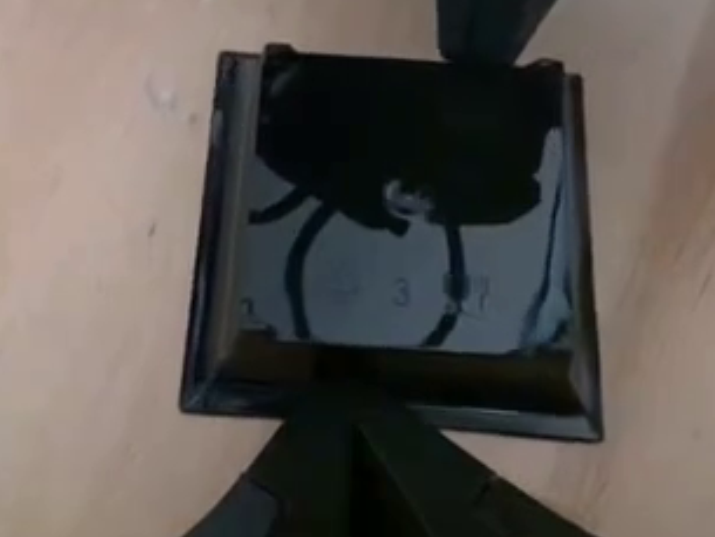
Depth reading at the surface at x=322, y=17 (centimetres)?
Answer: Roughly 12.9 cm from the viewpoint.
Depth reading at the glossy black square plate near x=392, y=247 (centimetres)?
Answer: Roughly 10.4 cm from the viewpoint.
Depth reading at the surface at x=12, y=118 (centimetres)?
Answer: Roughly 11.8 cm from the viewpoint.
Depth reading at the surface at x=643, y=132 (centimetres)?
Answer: Roughly 12.7 cm from the viewpoint.
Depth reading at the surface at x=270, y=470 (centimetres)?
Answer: Roughly 7.6 cm from the viewpoint.
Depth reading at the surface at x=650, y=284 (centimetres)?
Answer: Roughly 11.8 cm from the viewpoint.
